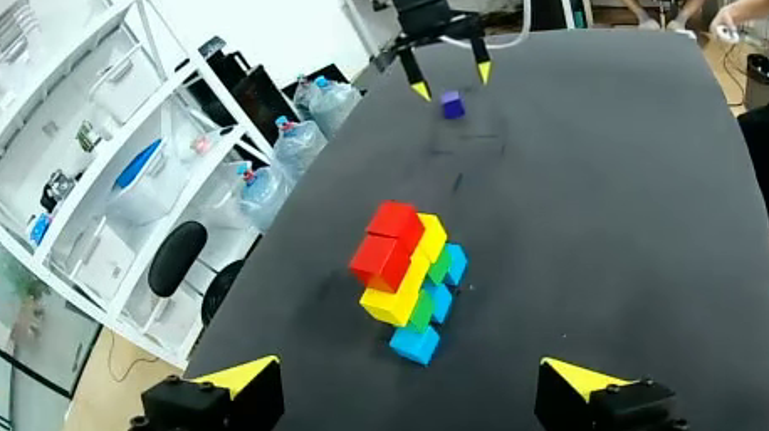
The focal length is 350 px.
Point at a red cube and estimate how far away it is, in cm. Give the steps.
Pixel: (381, 259)
Endpoints: (368, 288), (392, 238)
Size in the image = √((392 − 368)² + (288 − 238)²) = 55 px
Actual size ≈ 4.2 cm
Distance = focal length × actual size / size in the image = 350 × 4.2 / 55 = 26.7 cm
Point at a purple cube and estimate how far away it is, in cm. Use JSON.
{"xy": [452, 101], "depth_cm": 51.1}
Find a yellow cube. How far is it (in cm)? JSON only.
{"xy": [393, 309], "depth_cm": 26.0}
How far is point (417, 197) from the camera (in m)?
0.454
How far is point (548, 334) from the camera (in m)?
0.282
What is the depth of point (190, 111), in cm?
161.4
